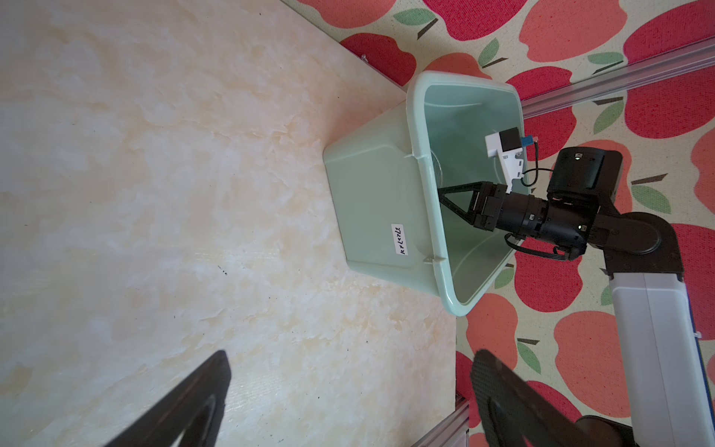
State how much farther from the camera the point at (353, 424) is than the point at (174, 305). ~15.5 centimeters.
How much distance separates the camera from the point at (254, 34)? ~33.0 centimeters.
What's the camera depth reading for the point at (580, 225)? ~33.1 centimeters.
